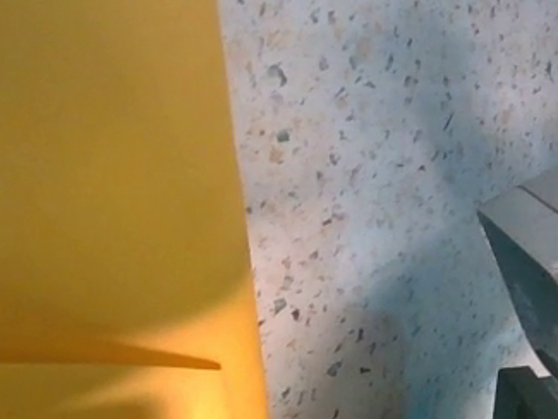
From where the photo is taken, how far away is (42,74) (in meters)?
0.08

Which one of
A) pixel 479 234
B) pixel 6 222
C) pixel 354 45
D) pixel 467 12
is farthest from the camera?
pixel 479 234

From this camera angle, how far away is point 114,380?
9.7 centimetres

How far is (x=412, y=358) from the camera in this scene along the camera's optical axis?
0.551 feet

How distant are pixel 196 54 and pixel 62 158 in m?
0.03

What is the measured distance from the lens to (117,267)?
9.5 centimetres

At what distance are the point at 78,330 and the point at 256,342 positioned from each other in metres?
0.04

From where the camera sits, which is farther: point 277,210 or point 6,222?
point 277,210

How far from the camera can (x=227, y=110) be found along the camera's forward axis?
105 mm

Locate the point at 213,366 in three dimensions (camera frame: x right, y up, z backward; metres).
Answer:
(-0.011, -0.026, -0.111)

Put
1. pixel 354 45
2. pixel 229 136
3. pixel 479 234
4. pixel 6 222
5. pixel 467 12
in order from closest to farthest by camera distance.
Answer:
pixel 6 222, pixel 229 136, pixel 354 45, pixel 467 12, pixel 479 234

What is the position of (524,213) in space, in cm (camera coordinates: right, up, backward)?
(4.5, -0.1, -11.8)

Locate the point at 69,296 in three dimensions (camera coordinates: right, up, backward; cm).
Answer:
(-2.7, -1.1, -9.0)

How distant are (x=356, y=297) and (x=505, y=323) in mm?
86

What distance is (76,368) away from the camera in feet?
0.30

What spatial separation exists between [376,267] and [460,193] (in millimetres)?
36

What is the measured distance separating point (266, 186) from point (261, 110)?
1.3 centimetres

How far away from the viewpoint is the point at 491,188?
18.0 cm

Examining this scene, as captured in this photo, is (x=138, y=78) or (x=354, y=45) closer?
(x=138, y=78)

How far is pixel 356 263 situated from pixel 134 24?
72 millimetres

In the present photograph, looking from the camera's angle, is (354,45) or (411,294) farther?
(411,294)

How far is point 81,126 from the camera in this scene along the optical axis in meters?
0.09

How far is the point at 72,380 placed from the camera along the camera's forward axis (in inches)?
3.66
